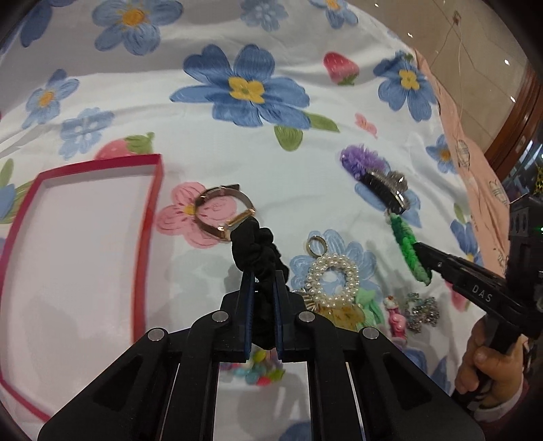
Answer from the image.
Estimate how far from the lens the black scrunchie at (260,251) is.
12.4 centimeters.
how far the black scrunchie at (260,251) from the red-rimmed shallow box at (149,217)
11.5 centimeters.
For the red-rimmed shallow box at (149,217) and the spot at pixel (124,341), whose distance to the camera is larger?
The red-rimmed shallow box at (149,217).
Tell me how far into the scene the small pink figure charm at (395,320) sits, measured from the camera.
16.8 centimeters.
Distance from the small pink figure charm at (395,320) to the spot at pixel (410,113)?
60.1 centimeters.
